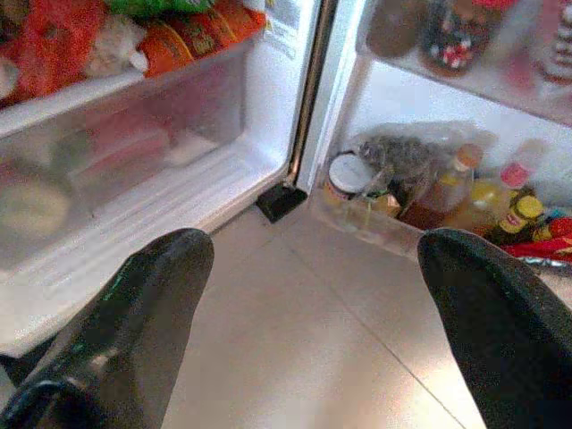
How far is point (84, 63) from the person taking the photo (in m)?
0.443

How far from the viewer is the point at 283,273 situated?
765 millimetres

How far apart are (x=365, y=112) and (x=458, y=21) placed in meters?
0.207

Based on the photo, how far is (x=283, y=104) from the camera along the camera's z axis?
0.656 m

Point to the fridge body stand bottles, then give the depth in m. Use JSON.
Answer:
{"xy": [462, 194], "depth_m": 0.573}

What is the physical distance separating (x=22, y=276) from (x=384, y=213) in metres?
0.625

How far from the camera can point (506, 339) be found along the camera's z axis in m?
0.068

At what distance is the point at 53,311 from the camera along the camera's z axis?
585mm

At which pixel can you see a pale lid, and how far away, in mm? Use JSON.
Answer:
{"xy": [347, 173], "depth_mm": 628}

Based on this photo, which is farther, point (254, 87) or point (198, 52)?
point (254, 87)

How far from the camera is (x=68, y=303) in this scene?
0.593m

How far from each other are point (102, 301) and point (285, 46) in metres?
0.579

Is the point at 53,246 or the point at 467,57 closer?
the point at 467,57

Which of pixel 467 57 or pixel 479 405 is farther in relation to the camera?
pixel 467 57

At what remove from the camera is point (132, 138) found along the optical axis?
59.8 centimetres

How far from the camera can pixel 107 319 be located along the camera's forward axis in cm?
6.1

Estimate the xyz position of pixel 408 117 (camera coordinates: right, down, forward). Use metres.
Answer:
(0.184, -0.142, 0.537)

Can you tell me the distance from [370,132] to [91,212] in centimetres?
51.0

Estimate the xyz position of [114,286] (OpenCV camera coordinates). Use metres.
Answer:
(-0.033, 0.014, 0.069)
